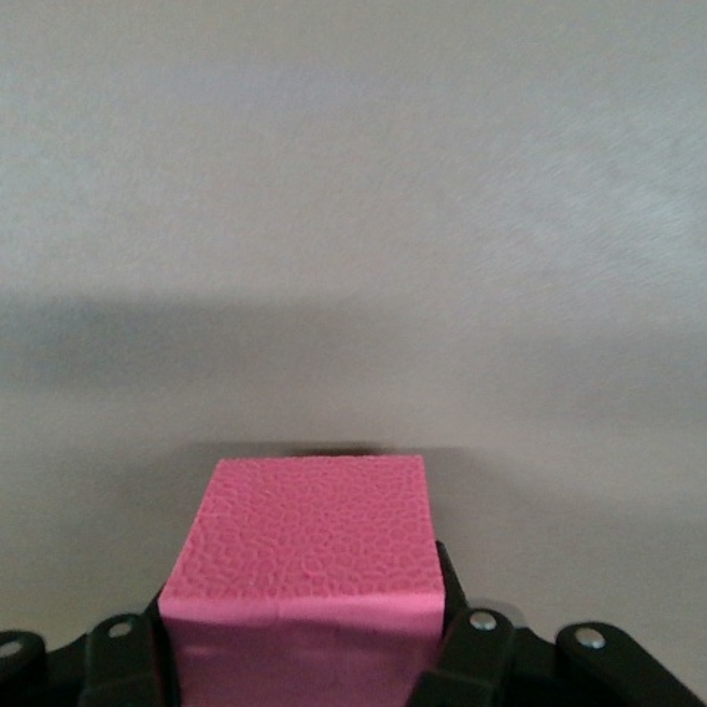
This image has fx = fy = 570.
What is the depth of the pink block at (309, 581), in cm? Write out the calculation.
Actual span ≈ 5.8 cm
Opposite edges: (168, 581), (442, 581)
Span in pixels = 442 - 168 = 274 px
Depth = focal length * actual span / span in pixels = 570 * 5.8 / 274 = 12.1 cm
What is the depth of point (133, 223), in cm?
18.9
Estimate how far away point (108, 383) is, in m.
0.197
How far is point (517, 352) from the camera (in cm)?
18.8
